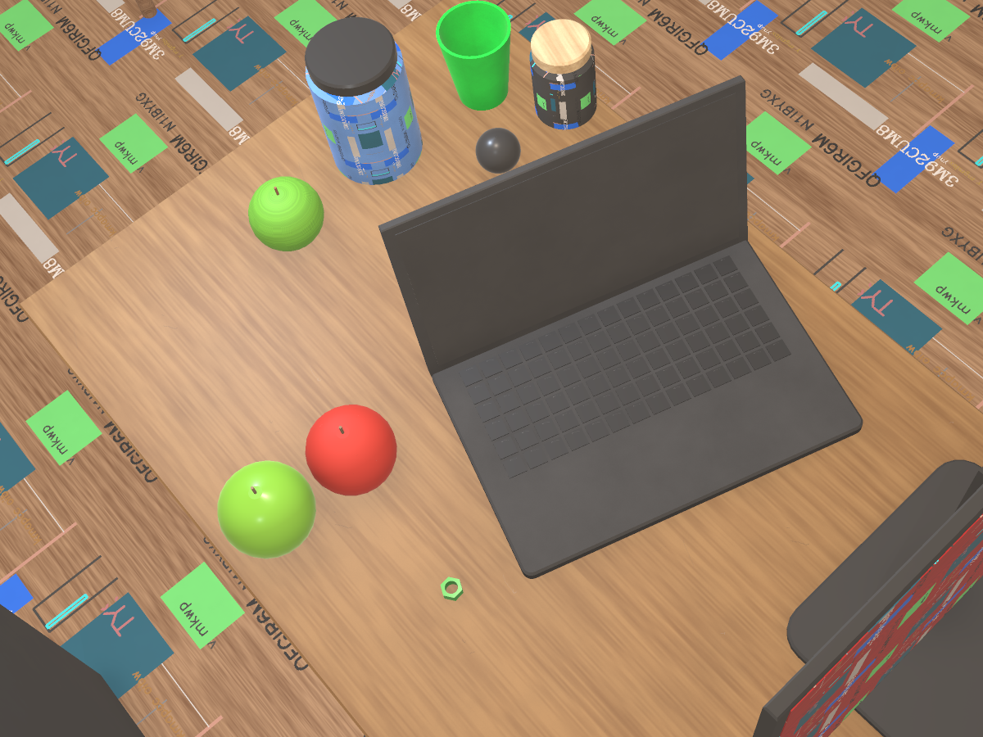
sensor-to-spot at pixel [165, 284] distance	1.2 m
the laptop @ [613, 332] distance from lens	1.2 m
3D distance between the laptop @ [613, 332] and the cup @ [473, 38]	0.3 m
lens-to-jar @ [364, 100] distance	1.2 m
distance from camera to the spot at pixel [763, 370]	1.1 m
the ball @ [498, 150] z distance from camera	1.2 m
the cup @ [473, 38] z distance from camera	1.3 m
measured depth of the spot at pixel [880, 114]	2.2 m
